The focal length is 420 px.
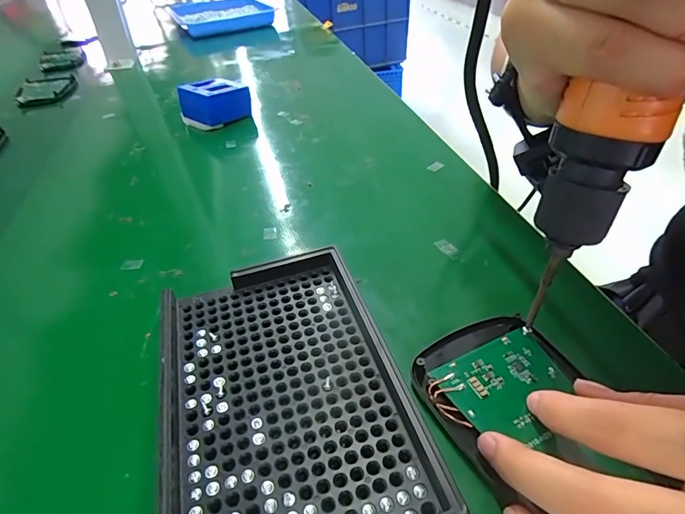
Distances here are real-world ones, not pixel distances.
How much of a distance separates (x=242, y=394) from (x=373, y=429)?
0.055 metres

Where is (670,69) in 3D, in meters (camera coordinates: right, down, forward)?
(0.088, -0.050, 0.112)

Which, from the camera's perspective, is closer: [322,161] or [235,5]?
[322,161]

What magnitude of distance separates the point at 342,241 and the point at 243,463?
14.4cm

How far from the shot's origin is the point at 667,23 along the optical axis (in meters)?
0.108

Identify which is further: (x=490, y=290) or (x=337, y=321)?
(x=490, y=290)

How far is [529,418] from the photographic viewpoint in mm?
161

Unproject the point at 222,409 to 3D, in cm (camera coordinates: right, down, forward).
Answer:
(-4.8, 6.0, 16.5)

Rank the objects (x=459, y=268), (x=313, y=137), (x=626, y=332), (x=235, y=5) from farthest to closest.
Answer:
(x=235, y=5)
(x=313, y=137)
(x=459, y=268)
(x=626, y=332)

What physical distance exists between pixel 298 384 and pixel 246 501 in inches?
1.79

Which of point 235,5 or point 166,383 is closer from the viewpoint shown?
point 166,383

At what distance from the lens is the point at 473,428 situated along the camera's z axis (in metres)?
0.162

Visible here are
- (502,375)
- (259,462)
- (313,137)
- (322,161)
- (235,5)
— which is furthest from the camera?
(235,5)

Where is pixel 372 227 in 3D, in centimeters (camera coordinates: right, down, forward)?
(2.0, -2.0, 27.3)

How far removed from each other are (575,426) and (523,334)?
2.38 inches

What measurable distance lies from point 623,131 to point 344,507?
0.149 metres

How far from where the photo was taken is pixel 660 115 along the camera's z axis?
0.127 meters

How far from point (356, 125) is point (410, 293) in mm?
234

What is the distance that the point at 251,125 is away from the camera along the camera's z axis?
17.01 inches

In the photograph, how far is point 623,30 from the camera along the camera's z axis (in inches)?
4.45

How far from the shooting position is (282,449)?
0.495ft

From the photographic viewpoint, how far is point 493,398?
16.9 centimetres

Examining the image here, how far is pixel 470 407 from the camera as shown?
167 mm
